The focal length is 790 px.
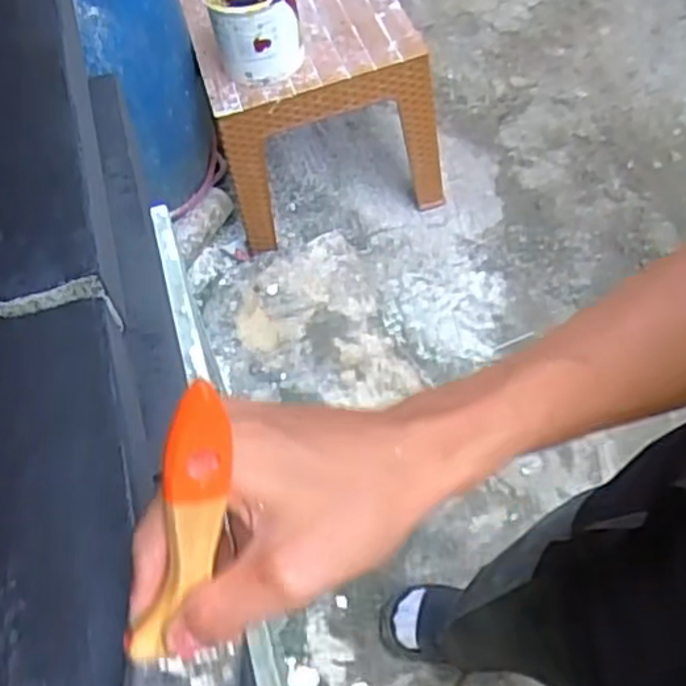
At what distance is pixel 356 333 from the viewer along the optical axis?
171.8cm

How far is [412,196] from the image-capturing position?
200.0 cm

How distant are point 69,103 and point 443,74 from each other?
181.5 cm

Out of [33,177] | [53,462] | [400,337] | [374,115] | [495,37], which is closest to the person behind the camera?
[53,462]

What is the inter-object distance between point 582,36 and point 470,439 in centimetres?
232.7

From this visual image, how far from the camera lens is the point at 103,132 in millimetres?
953

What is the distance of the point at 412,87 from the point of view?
1.67 metres

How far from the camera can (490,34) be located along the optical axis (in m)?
2.37

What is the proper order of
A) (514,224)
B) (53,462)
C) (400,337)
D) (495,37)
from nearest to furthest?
(53,462)
(400,337)
(514,224)
(495,37)

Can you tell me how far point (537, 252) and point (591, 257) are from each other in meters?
0.12

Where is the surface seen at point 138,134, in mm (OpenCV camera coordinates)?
(-410, -418, 1534)

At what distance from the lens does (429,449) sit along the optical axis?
0.33 metres

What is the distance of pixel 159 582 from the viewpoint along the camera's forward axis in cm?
32.1

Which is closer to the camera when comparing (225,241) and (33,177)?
(33,177)

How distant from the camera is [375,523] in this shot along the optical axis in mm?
309

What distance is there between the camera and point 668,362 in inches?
14.48

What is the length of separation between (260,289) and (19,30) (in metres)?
1.15

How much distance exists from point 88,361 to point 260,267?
1.36 meters

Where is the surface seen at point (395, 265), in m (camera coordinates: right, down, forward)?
(0.121, -0.183, 1.848)

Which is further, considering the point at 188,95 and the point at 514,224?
the point at 514,224

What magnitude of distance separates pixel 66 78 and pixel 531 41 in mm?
2063

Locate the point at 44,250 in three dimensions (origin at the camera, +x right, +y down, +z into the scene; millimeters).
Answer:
(-203, -62, 522)

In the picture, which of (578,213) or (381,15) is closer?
(381,15)
